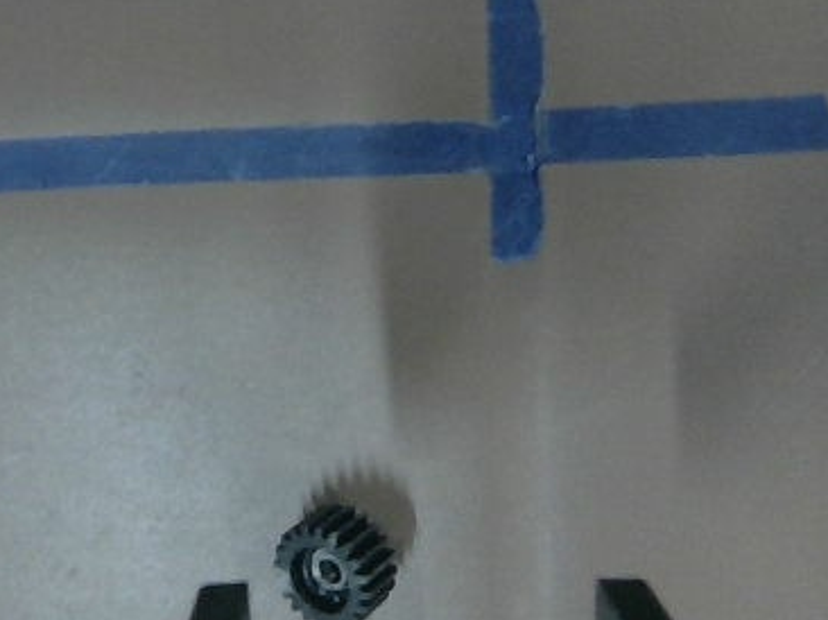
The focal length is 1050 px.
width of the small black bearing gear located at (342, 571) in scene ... 2.3 cm.
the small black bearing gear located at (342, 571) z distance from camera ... 20.2 cm.
